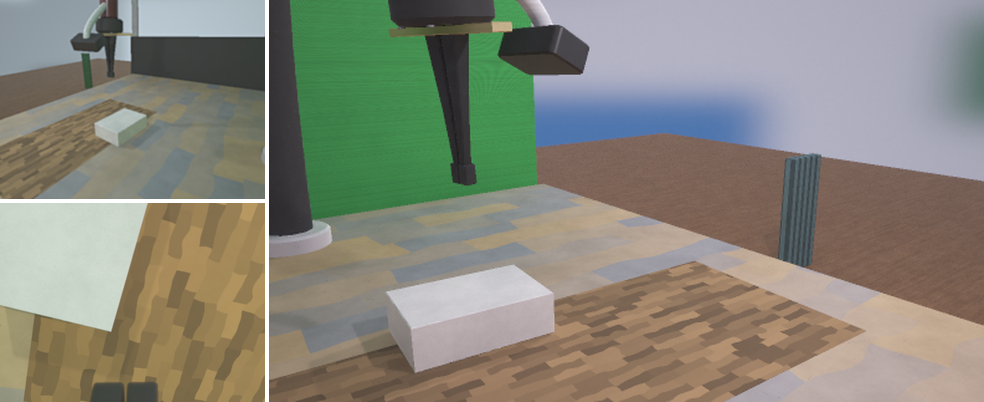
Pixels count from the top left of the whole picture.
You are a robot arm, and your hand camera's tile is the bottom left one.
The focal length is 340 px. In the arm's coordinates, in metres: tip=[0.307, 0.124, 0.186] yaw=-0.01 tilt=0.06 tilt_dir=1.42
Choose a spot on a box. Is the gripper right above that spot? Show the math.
Box: pixel (60, 247)
Going straight down, the gripper lands at: (138, 247)
Gap right in the image ≈ -0.041 m
Gap up in the image ≈ 0.012 m
Image right, in the arm's axes = (cos(yaw), sin(yaw)) = (cos(-0.01), sin(-0.01)) = (1.000, -0.010)
Image up, in the arm's axes = (-sin(yaw), cos(yaw)) = (0.010, 1.000)
Move = gap right · image right + gap up · image up = -0.041 · (1.000, -0.010) + 0.012 · (0.010, 1.000) = (-0.041, 0.012) m
Goal = tip + move = (0.307, 0.124) + (-0.041, 0.012) = (0.266, 0.136) m
Distance to move = √((-0.041)² + 0.012²) = 0.043 m
Lined up (within 0.02 m)? 0.043 ≥ 0.02, so no
